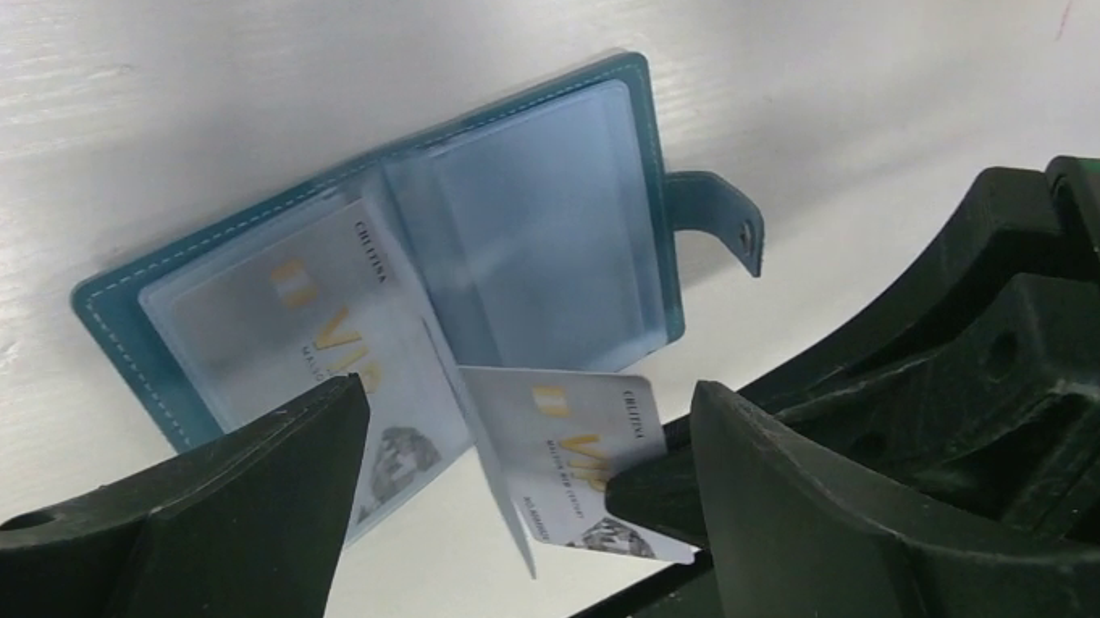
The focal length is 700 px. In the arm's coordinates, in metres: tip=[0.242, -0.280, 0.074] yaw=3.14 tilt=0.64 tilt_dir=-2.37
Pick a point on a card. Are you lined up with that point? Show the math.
Card: pixel (574, 425)
Spot straight below the gripper: (440, 292)
Error right in the image: about 0.021 m
Error up in the image: about -0.027 m
Image right, in the arm's axes = (cos(yaw), sin(yaw)) = (cos(3.14), sin(3.14)) = (-1.000, 0.002)
Image up, in the arm's axes = (-sin(yaw), cos(yaw)) = (-0.002, -1.000)
Move = error right * image right + error up * image up = 0.021 * (-1.000, 0.002) + (-0.027) * (-0.002, -1.000) = (-0.021, 0.027) m
New position = tip + move = (0.242, -0.280) + (-0.021, 0.027) = (0.221, -0.253) m
Length of the move = sqrt((-0.021)^2 + 0.027^2) = 0.034 m
Lined up (within 0.02 m)? 0.034 >= 0.02, so no
